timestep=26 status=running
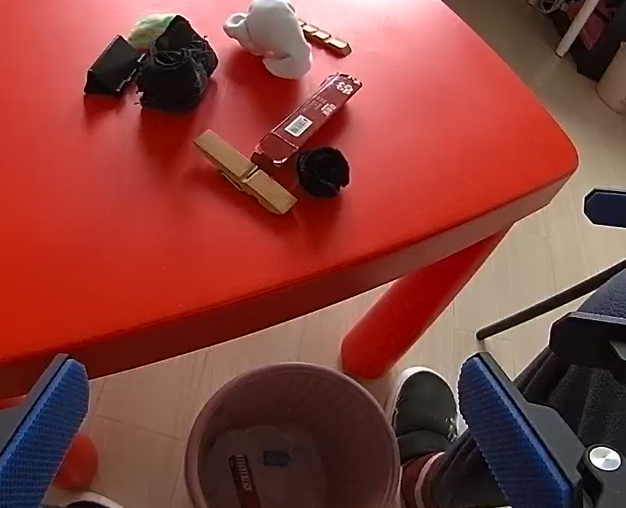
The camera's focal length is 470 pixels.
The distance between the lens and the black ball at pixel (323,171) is 22.2 cm.
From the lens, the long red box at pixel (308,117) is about 24.3 cm away.
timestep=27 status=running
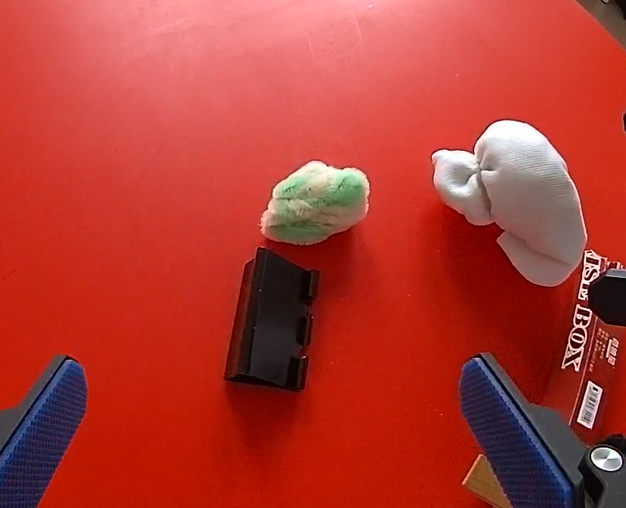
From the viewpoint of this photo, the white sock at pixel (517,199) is 14.6 cm away.
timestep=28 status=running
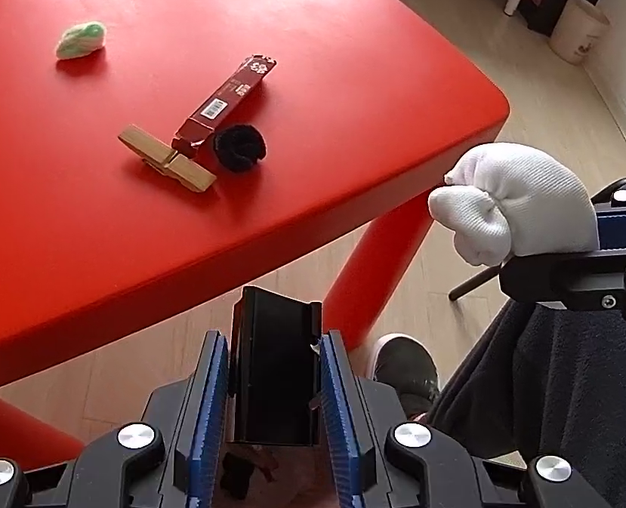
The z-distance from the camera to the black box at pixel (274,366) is 11.3 cm.
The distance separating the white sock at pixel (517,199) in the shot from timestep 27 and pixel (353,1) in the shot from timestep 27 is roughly 15.7 cm.
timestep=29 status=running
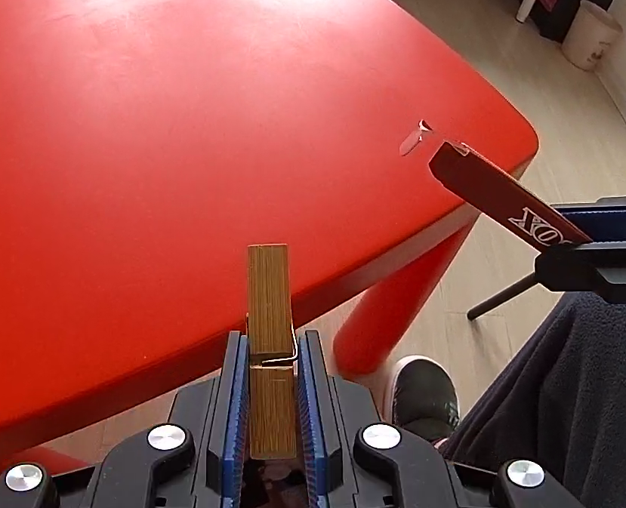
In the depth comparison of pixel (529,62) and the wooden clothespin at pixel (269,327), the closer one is the wooden clothespin at pixel (269,327).
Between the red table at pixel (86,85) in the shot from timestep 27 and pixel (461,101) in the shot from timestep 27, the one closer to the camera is the red table at pixel (86,85) in the shot from timestep 27.
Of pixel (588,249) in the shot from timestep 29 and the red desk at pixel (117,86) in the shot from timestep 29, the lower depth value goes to pixel (588,249) in the shot from timestep 29.
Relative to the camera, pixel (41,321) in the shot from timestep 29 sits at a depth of 18.6 cm.
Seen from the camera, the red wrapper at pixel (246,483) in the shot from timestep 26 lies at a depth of 54.9 cm.
